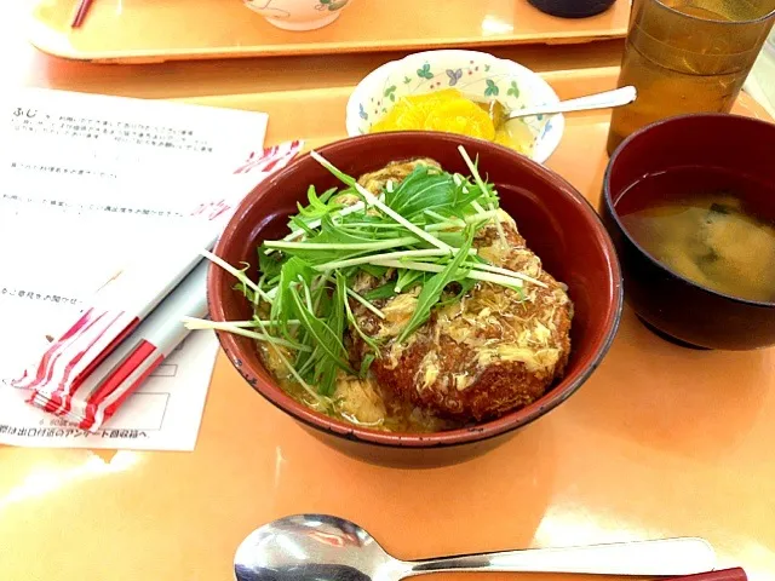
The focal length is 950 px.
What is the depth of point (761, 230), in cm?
41.1
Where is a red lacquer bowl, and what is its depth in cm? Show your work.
Pixel: (539, 226)
Endpoints: (208, 292), (619, 270)
Size in the image = √((619 − 208)² + (292 − 270)²) = 412 px
Real size ≈ 15.9 cm
Depth = focal length × real size / size in the image = 950 × 15.9 / 412 = 36.7 cm
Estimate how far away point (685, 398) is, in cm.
39.0
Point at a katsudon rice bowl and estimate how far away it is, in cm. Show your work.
Pixel: (415, 295)
Endpoints: (208, 295), (619, 295)
Size in the image = 619 − 208 = 411 px
Real size ≈ 15.2 cm
Depth = focal length × real size / size in the image = 950 × 15.2 / 411 = 35.1 cm
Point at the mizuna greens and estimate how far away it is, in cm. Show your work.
Pixel: (374, 248)
Endpoints: (188, 326), (495, 193)
Size in the image = √((495 − 188)² + (326 − 193)²) = 335 px
Real size ≈ 12.4 cm
Depth = focal length × real size / size in the image = 950 × 12.4 / 335 = 35.2 cm
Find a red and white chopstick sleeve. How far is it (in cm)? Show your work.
Pixel: (138, 314)
Endpoints: (51, 410), (291, 142)
Size in the image = √((291 − 51)² + (410 − 142)²) = 360 px
Real size ≈ 14.8 cm
Depth = focal length × real size / size in the image = 950 × 14.8 / 360 = 39.1 cm
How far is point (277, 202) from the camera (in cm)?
38.1
